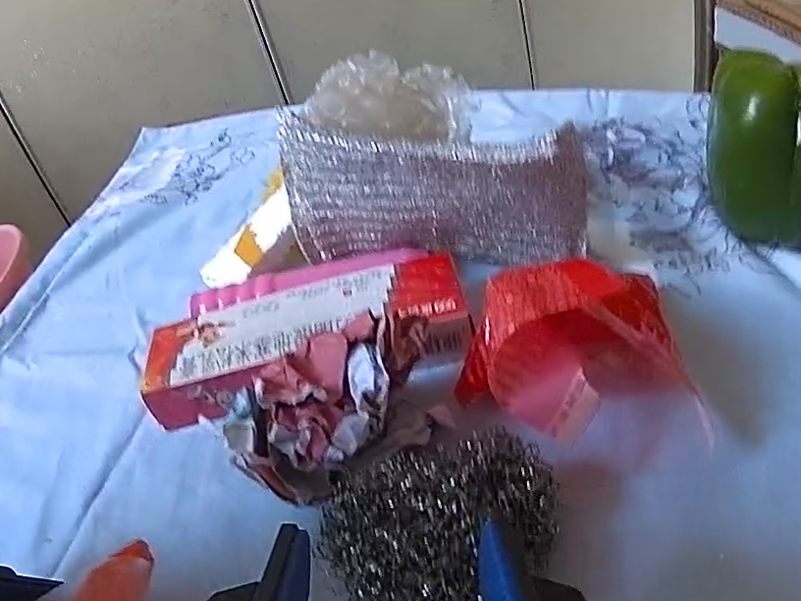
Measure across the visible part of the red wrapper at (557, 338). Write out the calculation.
Real span: about 5.0 cm
Opposite edges: (531, 264), (587, 422)
Span in the image = sqrt((587 - 531)^2 + (422 - 264)^2) = 168 px
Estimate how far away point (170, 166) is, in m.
0.412
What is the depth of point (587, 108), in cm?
32.3
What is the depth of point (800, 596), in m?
0.143
